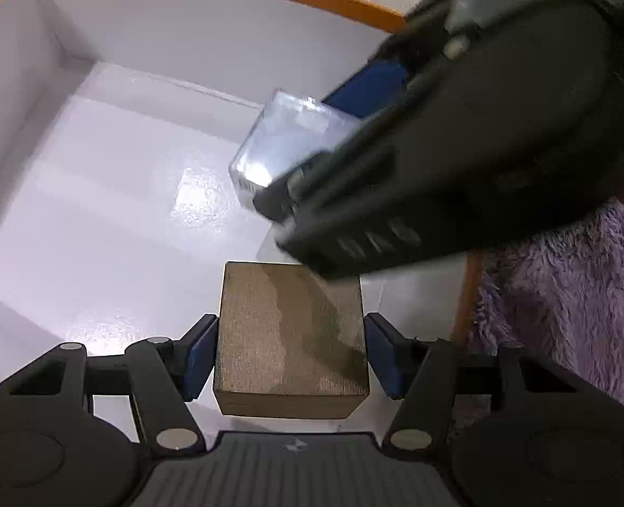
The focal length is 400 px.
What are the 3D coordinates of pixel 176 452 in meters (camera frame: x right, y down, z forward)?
(-0.022, 0.034, 0.058)

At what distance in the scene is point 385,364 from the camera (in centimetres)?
11.4

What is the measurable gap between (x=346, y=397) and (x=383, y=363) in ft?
0.068

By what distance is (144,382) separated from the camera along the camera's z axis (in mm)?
79

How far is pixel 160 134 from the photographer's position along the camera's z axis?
237mm

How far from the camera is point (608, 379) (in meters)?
0.206

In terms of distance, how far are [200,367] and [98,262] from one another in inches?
5.65

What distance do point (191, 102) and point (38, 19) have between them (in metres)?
0.136

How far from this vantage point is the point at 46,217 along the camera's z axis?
0.723 feet

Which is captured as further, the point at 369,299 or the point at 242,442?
the point at 369,299

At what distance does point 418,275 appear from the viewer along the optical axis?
0.223 m

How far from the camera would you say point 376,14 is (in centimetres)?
14.8

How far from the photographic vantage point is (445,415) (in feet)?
0.225

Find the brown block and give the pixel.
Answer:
(290, 342)

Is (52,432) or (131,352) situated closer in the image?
(52,432)

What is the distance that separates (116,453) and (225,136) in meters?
0.214

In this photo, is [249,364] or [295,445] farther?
[249,364]

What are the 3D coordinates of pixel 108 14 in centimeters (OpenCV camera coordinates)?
(-12.9, -15.1, 19.4)
